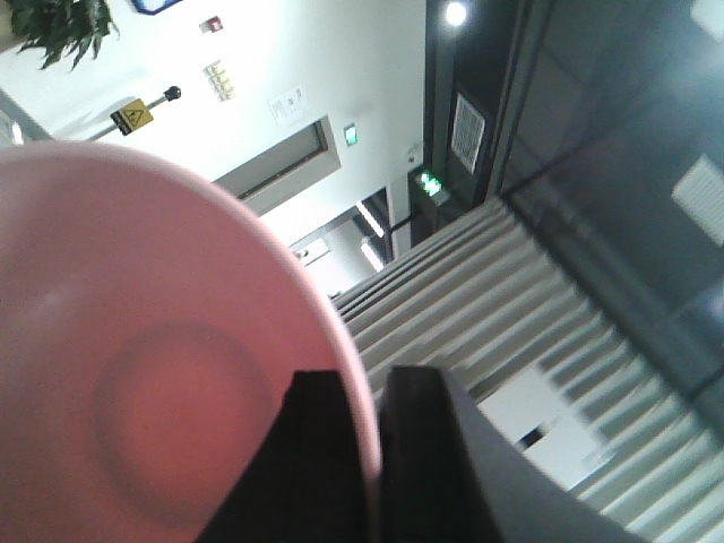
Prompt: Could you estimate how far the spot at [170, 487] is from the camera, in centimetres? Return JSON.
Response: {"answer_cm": 14.6}

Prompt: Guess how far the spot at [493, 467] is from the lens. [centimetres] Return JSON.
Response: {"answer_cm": 7.9}

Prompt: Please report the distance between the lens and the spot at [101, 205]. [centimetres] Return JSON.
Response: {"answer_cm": 12.5}

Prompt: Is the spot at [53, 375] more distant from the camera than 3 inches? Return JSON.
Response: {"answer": true}

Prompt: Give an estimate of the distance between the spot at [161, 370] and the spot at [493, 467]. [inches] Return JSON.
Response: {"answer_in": 4.0}

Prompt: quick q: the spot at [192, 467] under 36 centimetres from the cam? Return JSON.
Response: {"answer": true}

